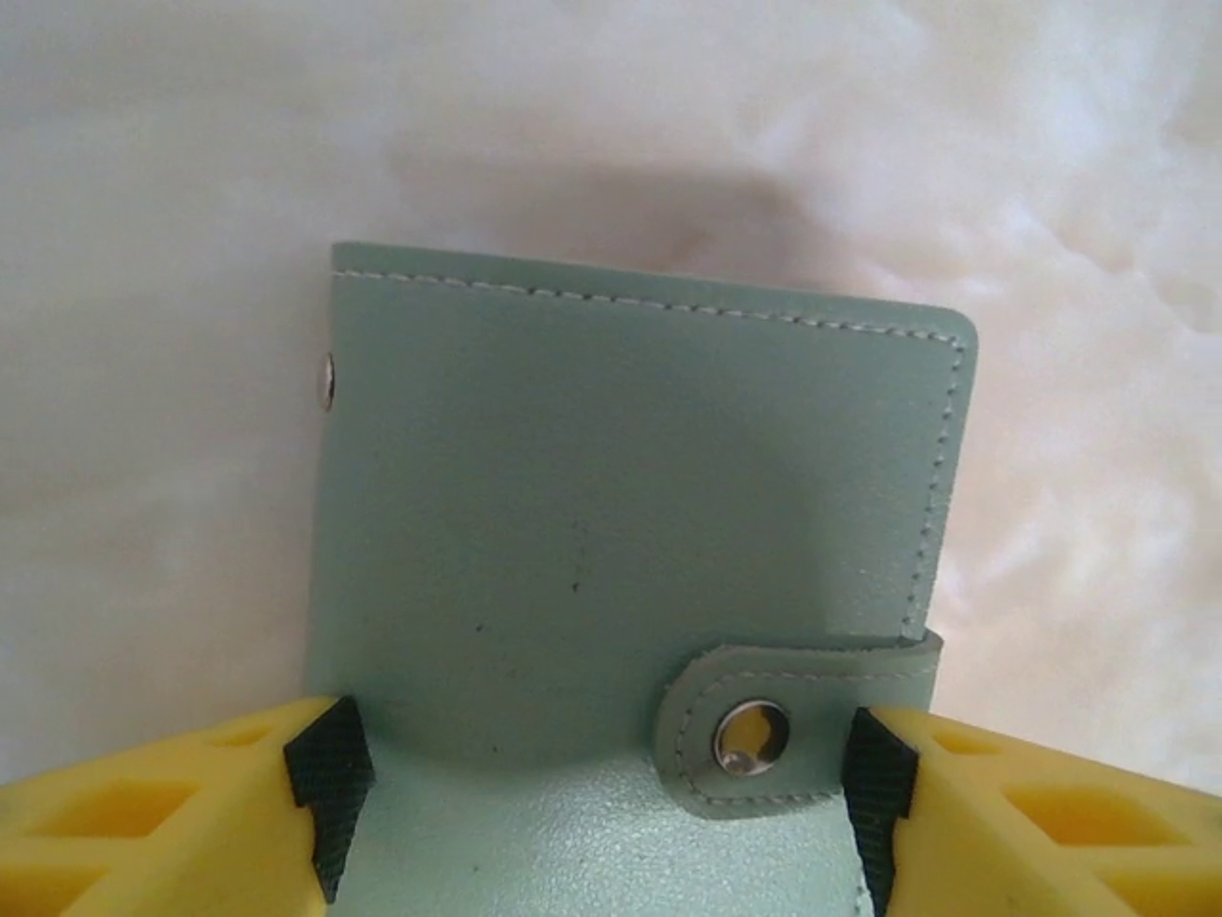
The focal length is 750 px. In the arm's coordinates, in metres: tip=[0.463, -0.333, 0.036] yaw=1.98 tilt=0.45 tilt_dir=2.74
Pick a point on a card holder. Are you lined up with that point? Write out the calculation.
Card holder: at (631, 497)
Where the gripper would land: (604, 739)
Gap right in the image ≈ 0.001 m
Gap up in the image ≈ 0.031 m
Image right, in the arm's axes = (cos(yaw), sin(yaw)) = (cos(1.98), sin(1.98)) = (-0.398, 0.917)
Image up, in the arm's axes = (-sin(yaw), cos(yaw)) = (-0.917, -0.398)
Move = gap right × image right + gap up × image up = 0.001 × (-0.398, 0.917) + 0.031 × (-0.917, -0.398) = (-0.029, -0.011) m
Target = tip + move = (0.463, -0.333) + (-0.029, -0.011) = (0.434, -0.344) m
Length of the move = √((-0.029)² + (-0.011)²) = 0.031 m
Lined up (within 0.02 m)? 0.031 ≥ 0.02, so no
